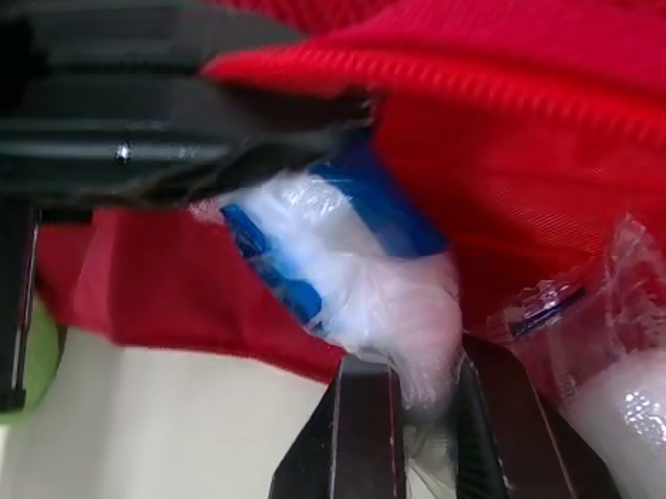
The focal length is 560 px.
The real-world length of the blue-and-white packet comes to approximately 3.8 cm.
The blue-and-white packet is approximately 2.5 cm in width.
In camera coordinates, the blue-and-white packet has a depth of 8.0 cm.
